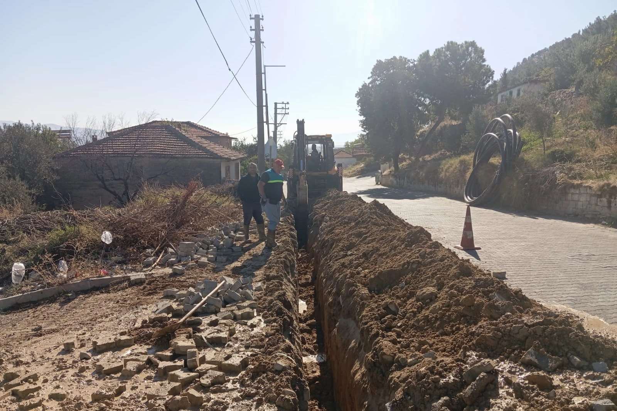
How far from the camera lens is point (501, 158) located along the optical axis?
16281 mm

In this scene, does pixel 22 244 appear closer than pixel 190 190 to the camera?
Yes

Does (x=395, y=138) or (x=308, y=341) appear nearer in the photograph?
(x=308, y=341)

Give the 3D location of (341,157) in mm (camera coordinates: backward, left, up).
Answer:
(-72438, -5400, 7800)

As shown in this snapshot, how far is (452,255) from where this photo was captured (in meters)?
5.46

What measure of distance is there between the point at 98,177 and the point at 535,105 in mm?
18119

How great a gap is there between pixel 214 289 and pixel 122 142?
57.1 feet

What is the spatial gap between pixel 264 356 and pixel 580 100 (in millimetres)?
22523

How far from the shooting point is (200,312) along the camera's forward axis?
5660mm

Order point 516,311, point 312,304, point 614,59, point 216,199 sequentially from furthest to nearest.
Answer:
point 614,59 → point 216,199 → point 312,304 → point 516,311

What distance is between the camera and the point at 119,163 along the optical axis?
65.1 feet

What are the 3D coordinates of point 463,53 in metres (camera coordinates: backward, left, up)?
(-34.38, -12.06, 11.79)

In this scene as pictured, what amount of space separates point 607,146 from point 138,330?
48.2 feet

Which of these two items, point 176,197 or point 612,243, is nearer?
point 612,243

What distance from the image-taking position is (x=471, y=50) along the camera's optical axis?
34781 millimetres

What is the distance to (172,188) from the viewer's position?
14219 millimetres

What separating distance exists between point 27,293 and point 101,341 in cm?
309

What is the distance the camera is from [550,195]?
44.1 ft

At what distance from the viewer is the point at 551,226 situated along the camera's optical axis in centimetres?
1092

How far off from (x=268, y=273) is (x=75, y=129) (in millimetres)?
26697

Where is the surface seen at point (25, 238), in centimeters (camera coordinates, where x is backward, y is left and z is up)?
(-908, 581, -68)

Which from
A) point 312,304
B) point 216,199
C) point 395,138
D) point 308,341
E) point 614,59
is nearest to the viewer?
point 308,341

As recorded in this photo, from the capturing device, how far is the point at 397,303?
4660 mm
